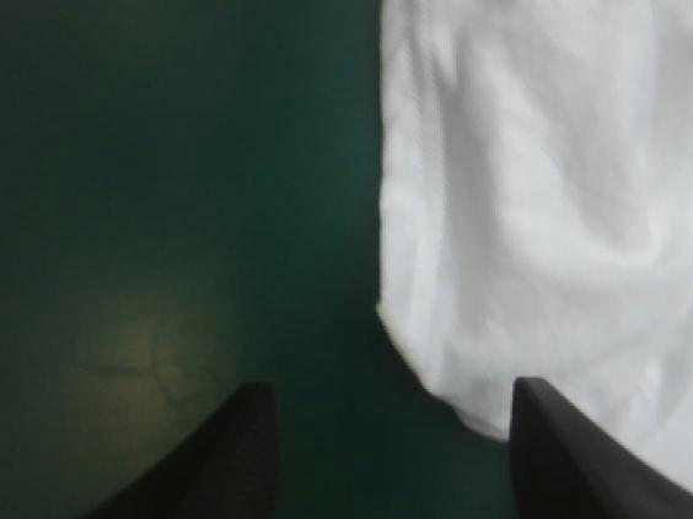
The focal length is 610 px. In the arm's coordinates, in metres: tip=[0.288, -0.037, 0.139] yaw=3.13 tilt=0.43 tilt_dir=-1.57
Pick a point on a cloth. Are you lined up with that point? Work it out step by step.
Cloth: pixel (583, 201)
Going straight down, the gripper lands at: (395, 381)
Gap right in the picture ≈ 0.053 m
Gap up in the picture ≈ 0.051 m
Picture right, in the arm's axes = (cos(yaw), sin(yaw)) = (cos(3.13), sin(3.13)) = (-1.000, 0.012)
Picture up, in the arm's axes = (-sin(yaw), cos(yaw)) = (-0.012, -1.000)
Move = gap right × picture right + gap up × picture up = 0.053 × (-1.000, 0.012) + 0.051 × (-0.012, -1.000) = (-0.054, -0.050) m
Goal = tip + move = (0.288, -0.037) + (-0.054, -0.050) = (0.234, -0.087) m
Length of the move = √((-0.054)² + (-0.050)²) = 0.074 m
Lined up (within 0.02 m)? 0.074 ≥ 0.02, so no
